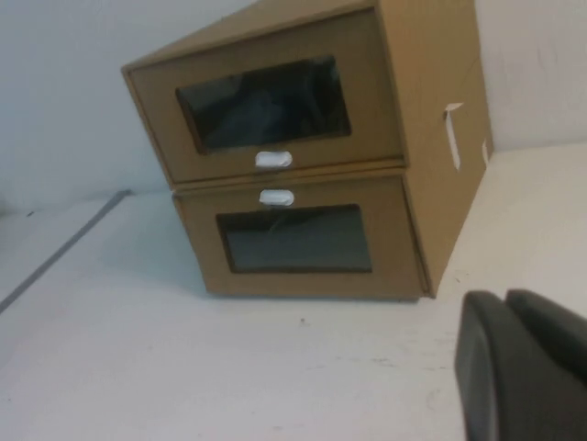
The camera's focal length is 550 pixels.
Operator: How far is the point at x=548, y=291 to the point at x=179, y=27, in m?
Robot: roughly 0.719 meters
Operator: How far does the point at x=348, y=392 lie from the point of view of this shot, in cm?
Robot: roughly 47.0 centimeters
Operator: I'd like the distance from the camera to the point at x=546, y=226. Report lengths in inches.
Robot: roughly 23.6 inches
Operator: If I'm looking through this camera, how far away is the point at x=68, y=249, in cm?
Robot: roughly 104.9 centimeters
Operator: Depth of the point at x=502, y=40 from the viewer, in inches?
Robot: roughly 28.5 inches
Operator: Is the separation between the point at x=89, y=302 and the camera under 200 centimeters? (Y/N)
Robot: Y
